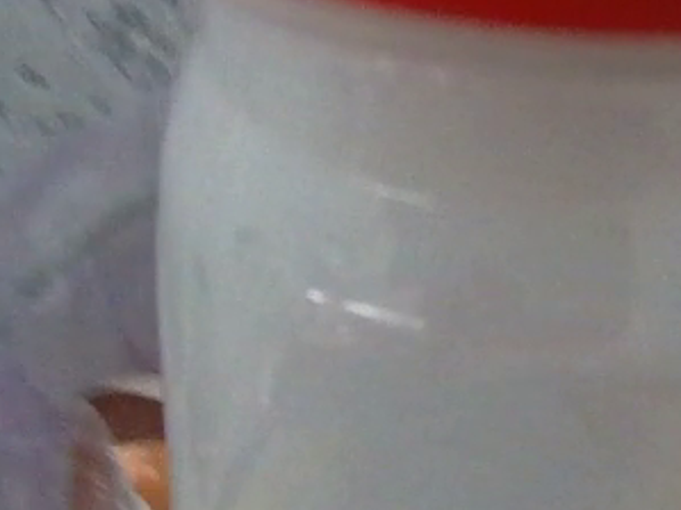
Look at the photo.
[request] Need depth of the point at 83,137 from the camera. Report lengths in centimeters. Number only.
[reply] 25.4
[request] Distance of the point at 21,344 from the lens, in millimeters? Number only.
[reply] 243
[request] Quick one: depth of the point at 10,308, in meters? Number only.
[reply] 0.242
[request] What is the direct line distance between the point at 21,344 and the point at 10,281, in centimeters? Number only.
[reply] 1.7
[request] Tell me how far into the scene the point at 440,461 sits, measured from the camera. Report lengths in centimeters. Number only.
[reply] 5.0
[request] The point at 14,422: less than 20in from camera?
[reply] Yes
